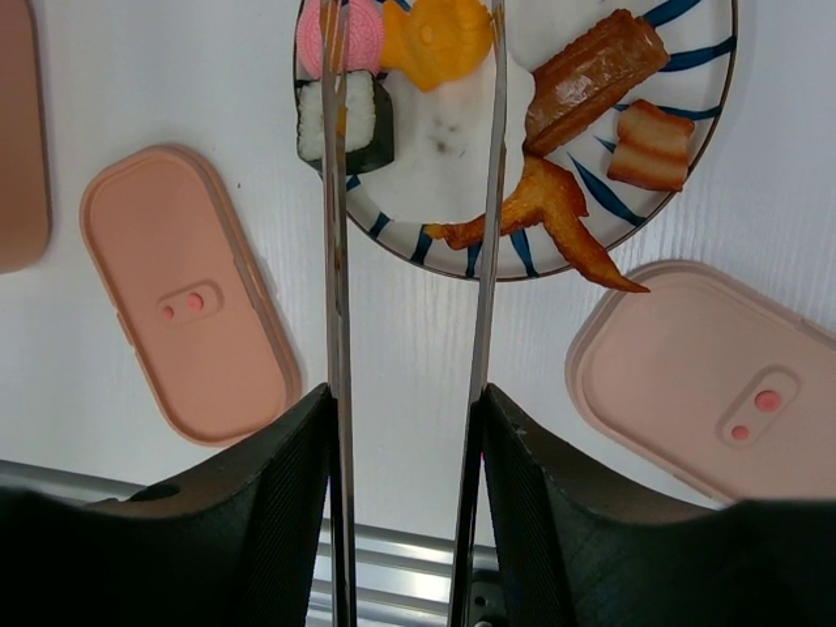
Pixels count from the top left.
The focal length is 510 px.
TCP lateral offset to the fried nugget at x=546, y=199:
0.063 metres right
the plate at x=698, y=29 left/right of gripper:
right
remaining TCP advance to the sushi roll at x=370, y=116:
0.137 metres
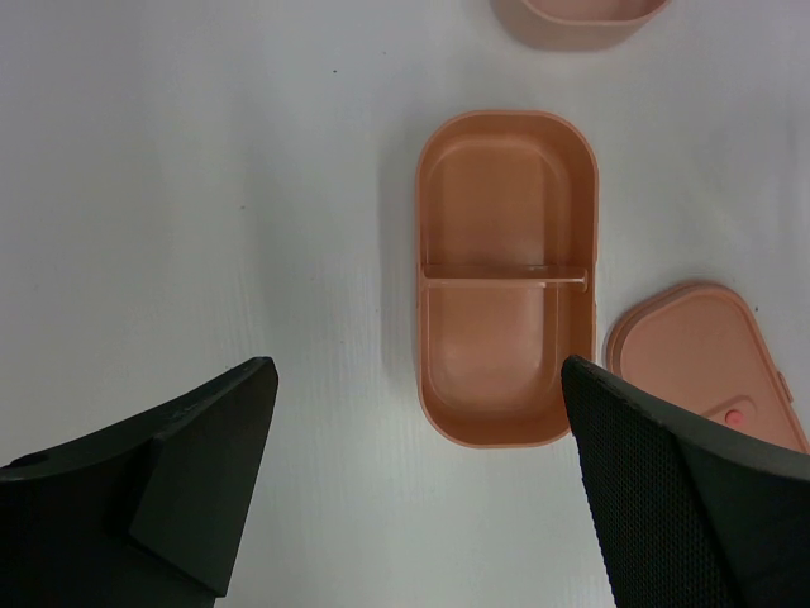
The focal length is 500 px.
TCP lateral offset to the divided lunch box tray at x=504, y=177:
0.055 metres right
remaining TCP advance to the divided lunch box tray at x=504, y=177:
0.178 metres
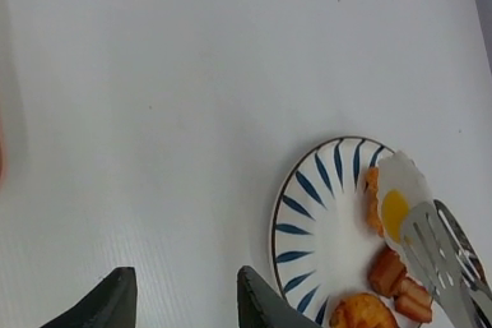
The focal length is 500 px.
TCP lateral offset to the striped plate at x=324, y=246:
0.126 metres right
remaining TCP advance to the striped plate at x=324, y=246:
0.184 metres
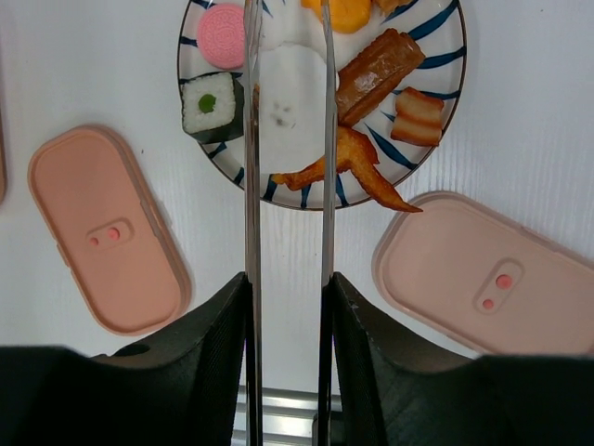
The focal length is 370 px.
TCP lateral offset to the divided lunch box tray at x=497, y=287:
0.159 metres right
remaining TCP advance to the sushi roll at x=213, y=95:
0.148 metres
